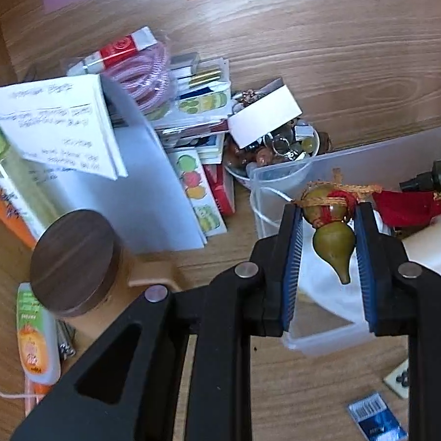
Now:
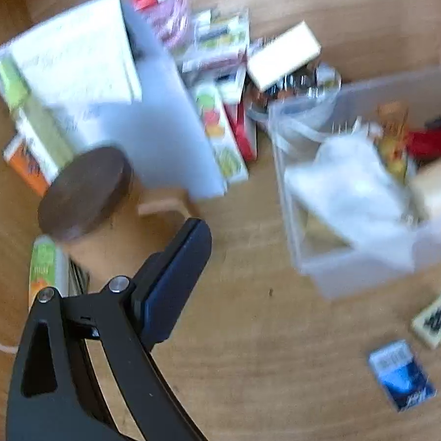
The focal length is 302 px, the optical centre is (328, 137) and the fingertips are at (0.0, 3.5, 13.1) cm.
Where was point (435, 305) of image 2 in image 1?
[405, 363]
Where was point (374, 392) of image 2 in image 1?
[354, 435]
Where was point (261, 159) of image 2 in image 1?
[239, 213]
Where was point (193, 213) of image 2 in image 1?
[180, 283]
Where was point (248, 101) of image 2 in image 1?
[227, 158]
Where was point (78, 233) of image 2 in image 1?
[78, 307]
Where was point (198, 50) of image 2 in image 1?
[179, 111]
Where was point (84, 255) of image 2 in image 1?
[78, 322]
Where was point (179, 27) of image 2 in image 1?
[160, 86]
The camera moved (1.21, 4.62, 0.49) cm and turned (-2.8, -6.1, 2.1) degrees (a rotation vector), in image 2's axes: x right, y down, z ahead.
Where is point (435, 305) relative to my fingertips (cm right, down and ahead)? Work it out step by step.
In image 1: (405, 363)
Lens distortion: too large to triangulate
Depth by eye ≈ 16.9 cm
Right of the camera ≈ 7.1 cm
Down from the camera ≈ 11.1 cm
From the fingertips = (right, down, depth) − fingertips = (7.1, 11.1, 16.9) − (0.0, 3.5, 13.1) = (7.1, 7.6, 3.8) cm
Between the fingers? no
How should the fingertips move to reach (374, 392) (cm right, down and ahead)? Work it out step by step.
In image 1: (354, 435)
Lens distortion: too large to triangulate
Depth by eye ≈ 14.0 cm
Right of the camera ≈ 2.9 cm
Down from the camera ≈ 16.3 cm
From the fingertips = (right, down, depth) − fingertips = (2.9, 16.3, 14.0) − (0.0, 3.5, 13.1) = (2.9, 12.8, 0.9) cm
Between the fingers? no
